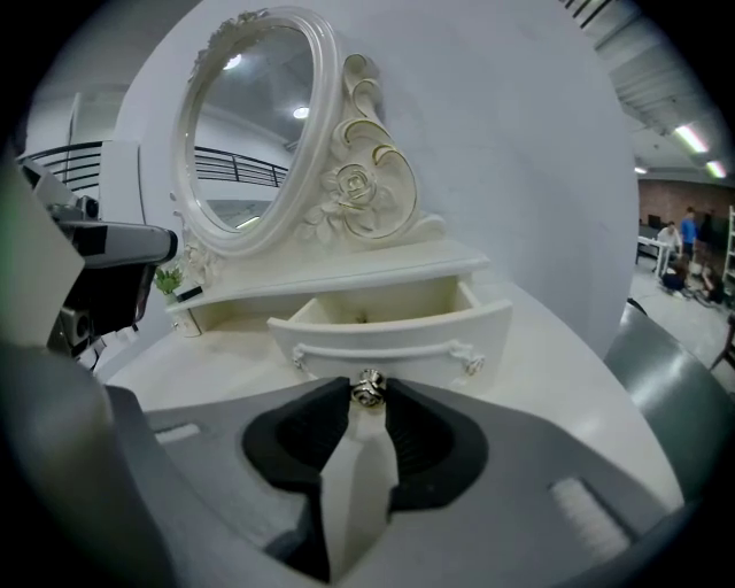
Query: Along the viewing direction, how far away is the round metal knob @ 368,388? Round it.
Result: 0.10 metres
Query: Let me know the depth of point 232,365. Round it.
Result: 0.23 metres
Query: Quick one: depth of point 324,385? Round it.
Result: 0.09 metres
Query: How far does the camera sit from point 463,176? Round it.
Result: 0.21 metres
